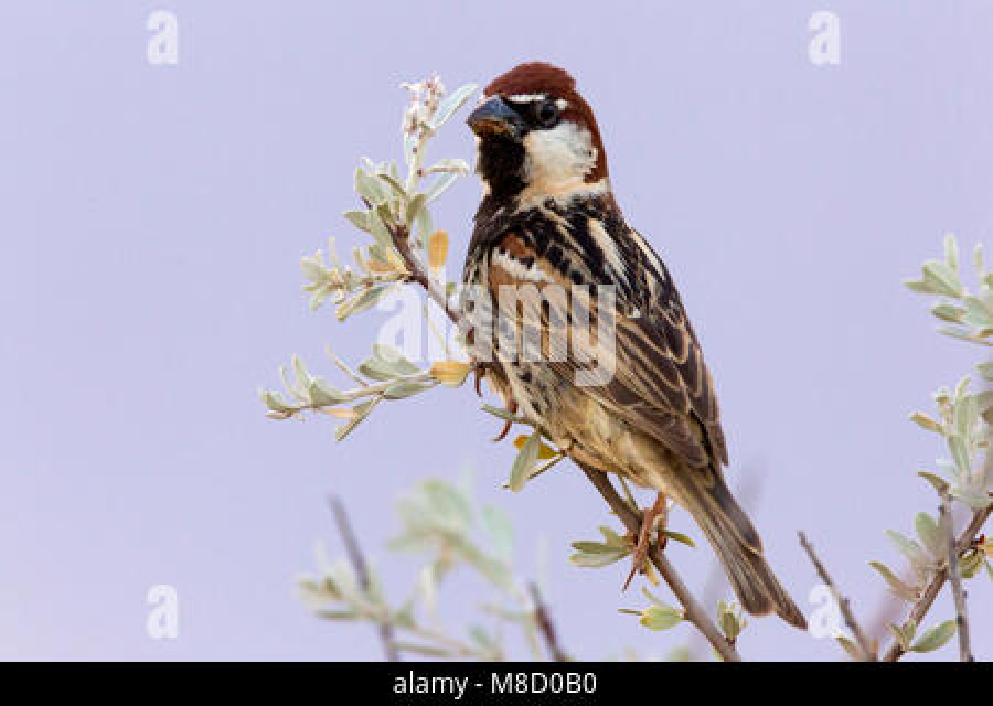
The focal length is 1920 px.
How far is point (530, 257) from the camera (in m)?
0.46
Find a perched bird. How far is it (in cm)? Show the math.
Location: (647, 314)
Endpoints: (488, 89), (757, 614)
Span in pixels = √((757 − 488)² + (614 − 89)²) = 590 px
Real span ≈ 14.0 cm
Depth = focal length × real span / span in pixels = 1920 × 14.0 / 590 = 45.6 cm
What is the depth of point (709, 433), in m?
0.44
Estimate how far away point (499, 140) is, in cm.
49.0
